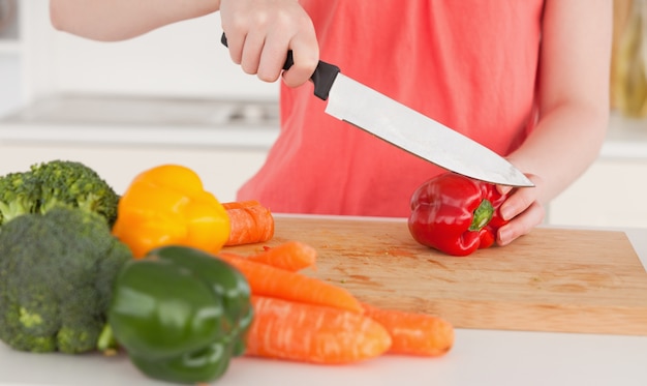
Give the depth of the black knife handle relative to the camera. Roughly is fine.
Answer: Its depth is about 1.3 meters.
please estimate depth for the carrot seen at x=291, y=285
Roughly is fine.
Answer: Maybe 1.1 meters.
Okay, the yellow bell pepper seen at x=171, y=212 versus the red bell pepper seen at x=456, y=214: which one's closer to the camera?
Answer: The yellow bell pepper is the nearer one.
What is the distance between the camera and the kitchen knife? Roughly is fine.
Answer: 1.3 meters, roughly.
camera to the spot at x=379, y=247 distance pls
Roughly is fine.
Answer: Close to 1.3 meters.
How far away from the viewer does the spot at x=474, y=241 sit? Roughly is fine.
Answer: Approximately 1.3 meters.
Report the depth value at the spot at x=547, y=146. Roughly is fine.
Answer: 1.5 meters, roughly.
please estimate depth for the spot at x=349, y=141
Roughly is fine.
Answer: Estimated at 1.6 meters.
